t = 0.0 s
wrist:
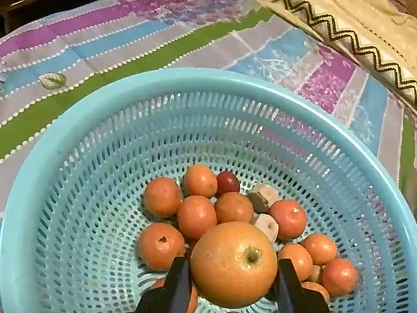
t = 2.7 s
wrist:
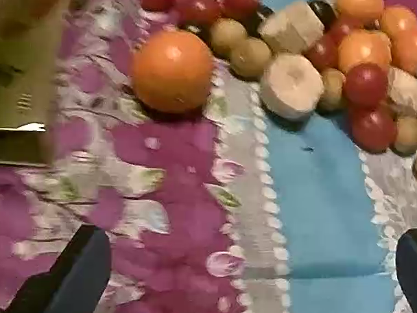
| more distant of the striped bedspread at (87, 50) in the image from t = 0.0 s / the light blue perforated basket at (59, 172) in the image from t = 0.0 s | The striped bedspread |
